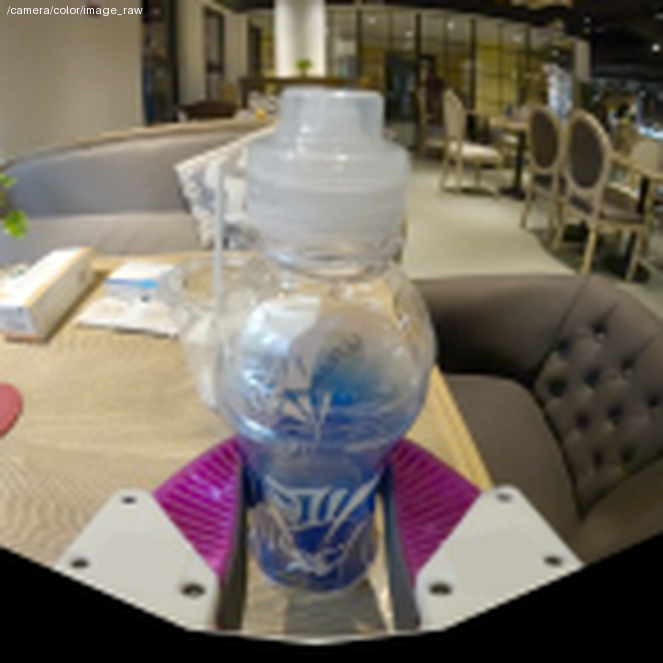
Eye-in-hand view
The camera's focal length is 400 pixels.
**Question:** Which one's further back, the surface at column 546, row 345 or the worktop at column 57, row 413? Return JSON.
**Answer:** {"result": "surface at column 546, row 345"}

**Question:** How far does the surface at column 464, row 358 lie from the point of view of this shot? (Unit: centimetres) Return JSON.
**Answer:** {"result_cm": 72.1}

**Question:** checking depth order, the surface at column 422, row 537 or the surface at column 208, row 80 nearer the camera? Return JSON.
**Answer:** {"result": "surface at column 422, row 537"}

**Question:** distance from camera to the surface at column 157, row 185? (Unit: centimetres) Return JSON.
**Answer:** {"result_cm": 136.1}

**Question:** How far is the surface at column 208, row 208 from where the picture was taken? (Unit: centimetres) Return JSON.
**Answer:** {"result_cm": 125.0}

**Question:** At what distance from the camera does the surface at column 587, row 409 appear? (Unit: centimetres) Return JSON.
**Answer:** {"result_cm": 57.6}

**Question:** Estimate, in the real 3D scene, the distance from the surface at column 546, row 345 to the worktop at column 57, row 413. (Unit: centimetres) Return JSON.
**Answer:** {"result_cm": 76.1}

